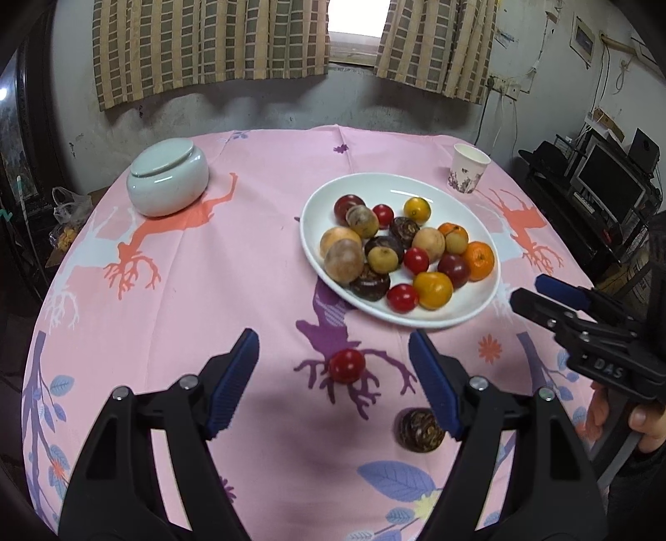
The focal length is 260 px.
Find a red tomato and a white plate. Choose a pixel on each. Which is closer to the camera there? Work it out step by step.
Red tomato: pixel (345, 365), depth ≈ 19.5 cm
White plate: pixel (375, 188), depth ≈ 36.8 cm
Comparison: 19.5 < 36.8
Answer: red tomato
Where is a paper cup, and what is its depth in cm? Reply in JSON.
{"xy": [470, 162], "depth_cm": 36.0}
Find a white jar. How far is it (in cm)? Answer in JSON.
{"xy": [167, 177], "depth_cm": 28.1}
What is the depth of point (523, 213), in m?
0.397
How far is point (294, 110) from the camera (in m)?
0.857
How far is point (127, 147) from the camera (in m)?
0.762
